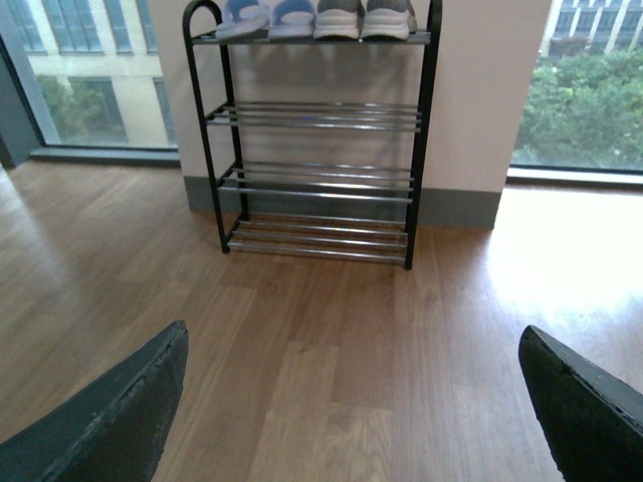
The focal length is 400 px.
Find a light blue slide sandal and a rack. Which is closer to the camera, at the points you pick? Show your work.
Light blue slide sandal: pixel (293, 15), depth ≈ 73.4 cm
Rack: pixel (251, 231), depth ≈ 113.3 cm
Compare the depths: 73.4 < 113.3
Closer: light blue slide sandal
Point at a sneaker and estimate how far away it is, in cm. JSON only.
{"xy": [389, 19], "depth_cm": 68.9}
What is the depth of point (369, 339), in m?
0.80
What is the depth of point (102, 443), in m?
0.07
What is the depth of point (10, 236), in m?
1.15
